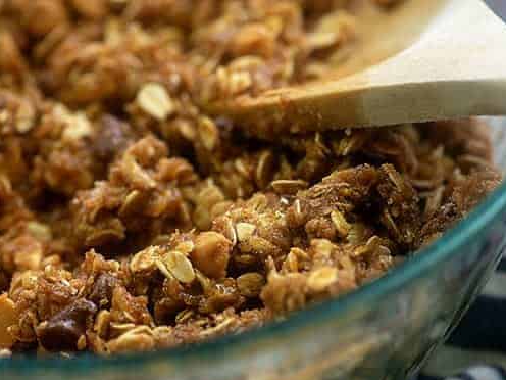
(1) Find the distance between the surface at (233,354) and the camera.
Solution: 26.5 cm
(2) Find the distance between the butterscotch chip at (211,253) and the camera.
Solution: 31.8 cm
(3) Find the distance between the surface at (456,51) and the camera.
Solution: 32.6 cm
